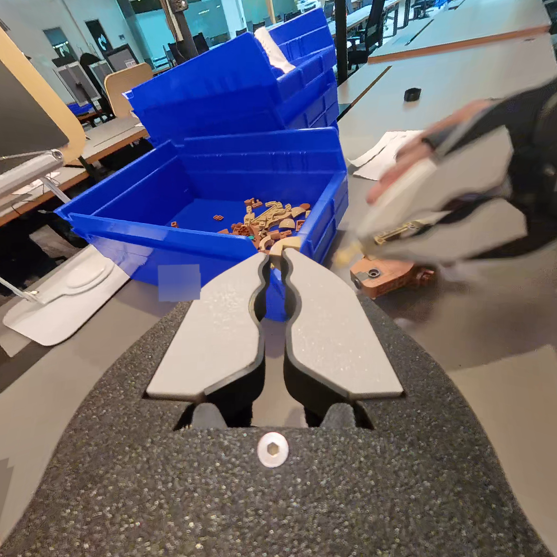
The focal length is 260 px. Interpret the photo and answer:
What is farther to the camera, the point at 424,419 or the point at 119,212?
the point at 119,212

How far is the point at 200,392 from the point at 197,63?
41.2cm

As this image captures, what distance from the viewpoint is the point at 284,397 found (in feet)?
0.76

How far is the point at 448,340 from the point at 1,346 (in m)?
0.55

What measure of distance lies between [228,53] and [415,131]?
38.2cm

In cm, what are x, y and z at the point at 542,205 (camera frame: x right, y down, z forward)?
(15.2, -4.2, 15.1)

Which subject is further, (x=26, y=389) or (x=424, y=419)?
(x=26, y=389)

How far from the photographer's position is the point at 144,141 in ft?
5.37

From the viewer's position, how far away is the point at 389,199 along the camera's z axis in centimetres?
15.2

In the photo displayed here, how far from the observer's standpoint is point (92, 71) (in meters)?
2.46

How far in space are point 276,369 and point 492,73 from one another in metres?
1.22

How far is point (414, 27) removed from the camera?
1.77m

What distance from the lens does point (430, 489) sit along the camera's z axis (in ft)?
0.15

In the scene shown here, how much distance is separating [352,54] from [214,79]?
4.19m

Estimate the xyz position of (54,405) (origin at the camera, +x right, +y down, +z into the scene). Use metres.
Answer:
(-0.235, 0.133, 0.272)

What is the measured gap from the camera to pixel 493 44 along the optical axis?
1121 millimetres

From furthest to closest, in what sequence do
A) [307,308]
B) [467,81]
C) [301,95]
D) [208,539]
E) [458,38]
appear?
[458,38], [467,81], [301,95], [307,308], [208,539]

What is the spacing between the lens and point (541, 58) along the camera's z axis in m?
0.86

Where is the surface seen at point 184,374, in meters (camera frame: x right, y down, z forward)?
(-0.025, 0.025, 0.068)

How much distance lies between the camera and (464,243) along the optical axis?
0.16m

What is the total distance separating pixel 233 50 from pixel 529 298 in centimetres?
40.8

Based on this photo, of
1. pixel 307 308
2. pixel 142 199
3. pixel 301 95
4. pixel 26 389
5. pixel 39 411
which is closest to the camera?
pixel 307 308

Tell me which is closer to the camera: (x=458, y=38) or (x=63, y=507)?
(x=63, y=507)
